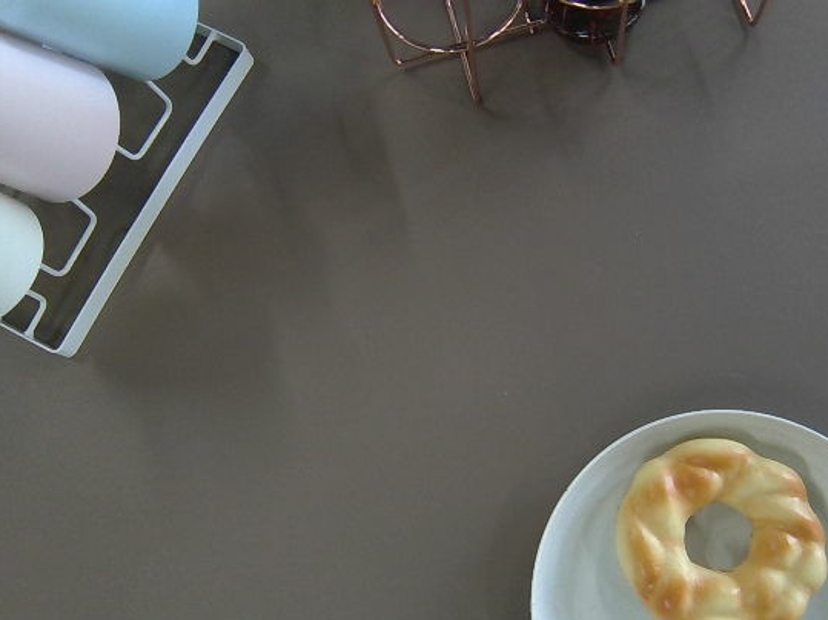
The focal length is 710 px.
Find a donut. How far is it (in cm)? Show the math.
Location: (722, 610)
Edge pixels: (630, 581), (808, 505)
Apparent span = sqrt((808 - 630)^2 + (581 - 505)^2) = 194 px
Real span: about 9.5 cm
Distance = focal length * real span / apparent span = 710 * 9.5 / 194 = 34.8 cm
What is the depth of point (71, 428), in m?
0.422
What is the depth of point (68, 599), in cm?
40.1
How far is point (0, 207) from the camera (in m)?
0.347
